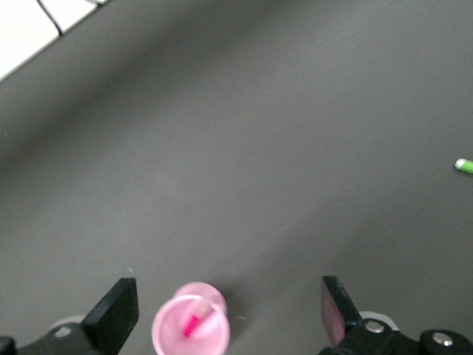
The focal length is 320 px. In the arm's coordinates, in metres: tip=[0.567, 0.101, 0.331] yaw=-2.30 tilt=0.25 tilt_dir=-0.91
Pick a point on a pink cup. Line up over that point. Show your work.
Pink cup: pixel (199, 351)
Where the gripper would land: (234, 250)
Gap right in the image ≈ -0.047 m
Gap up in the image ≈ -0.123 m
Image right, in the arm's axes = (cos(yaw), sin(yaw)) = (cos(-2.30), sin(-2.30)) = (-0.666, -0.746)
Image up, in the arm's axes = (-sin(yaw), cos(yaw)) = (0.746, -0.666)
Move = gap right × image right + gap up × image up = -0.047 × (-0.666, -0.746) + (-0.123) × (0.746, -0.666) = (-0.060, 0.117) m
New position = tip + move = (0.567, 0.101) + (-0.060, 0.117) = (0.507, 0.218) m
Length of the move = √((-0.060)² + 0.117²) = 0.131 m
Lined up before the move (within 0.02 m)? 0.131 ≥ 0.02, so no
